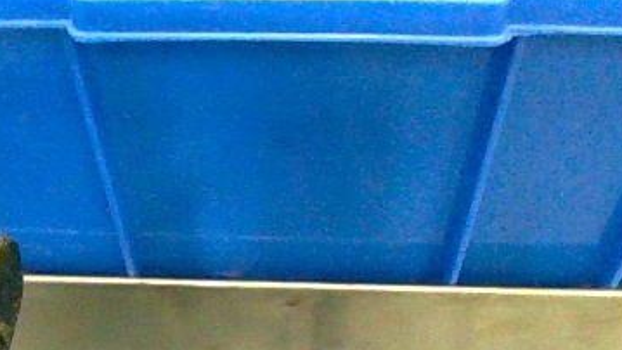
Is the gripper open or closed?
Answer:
Can't tell from this view
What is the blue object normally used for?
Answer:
Storing or carrying things
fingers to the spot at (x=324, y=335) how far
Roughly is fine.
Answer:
0.19 meters.
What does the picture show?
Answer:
A close view of the ribbed side of a blue plastic bin above a pale tan surface, with a dark object at the left edge.
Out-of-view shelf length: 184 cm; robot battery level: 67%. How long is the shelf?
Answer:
The shelf is 184 cm long.
